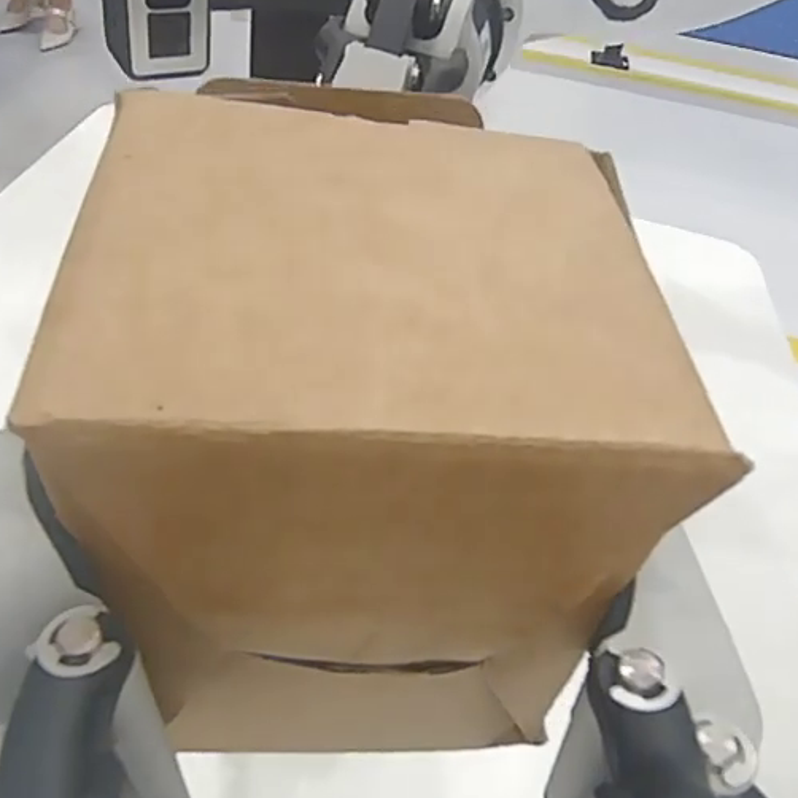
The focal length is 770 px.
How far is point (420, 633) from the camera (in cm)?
10.8
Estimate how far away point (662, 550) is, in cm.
11.0
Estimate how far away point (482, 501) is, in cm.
8.5
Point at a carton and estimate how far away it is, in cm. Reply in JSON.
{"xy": [364, 344], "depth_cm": 8.5}
